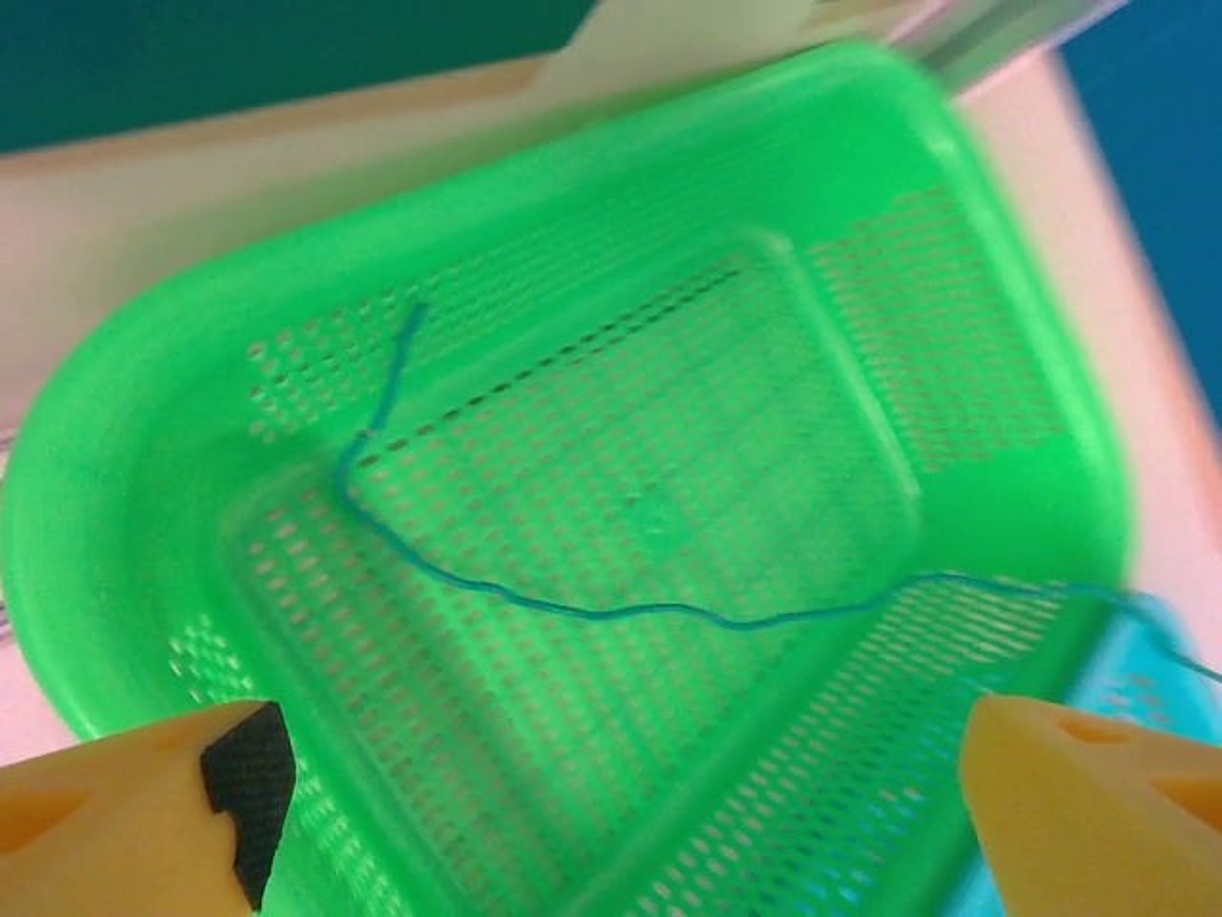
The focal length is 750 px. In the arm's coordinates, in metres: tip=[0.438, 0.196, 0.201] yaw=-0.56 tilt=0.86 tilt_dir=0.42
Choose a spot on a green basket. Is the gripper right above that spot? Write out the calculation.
Green basket: pixel (67, 537)
Spot straight below the gripper: (324, 679)
Offset right in the picture: about -0.066 m
Offset up in the picture: about 0.030 m
Picture right, in the arm's axes = (cos(yaw), sin(yaw)) = (cos(-0.56), sin(-0.56)) = (0.847, -0.531)
Picture up, in the arm's axes = (-sin(yaw), cos(yaw)) = (0.531, 0.847)
Move = offset right * picture right + offset up * picture up = -0.066 * (0.847, -0.531) + 0.030 * (0.531, 0.847) = (-0.040, 0.060) m
Target = tip + move = (0.438, 0.196) + (-0.040, 0.060) = (0.398, 0.256) m
Length of the move = sqrt((-0.040)^2 + 0.060^2) = 0.072 m
Lined up (within 0.02 m)? 0.072 >= 0.02, so no
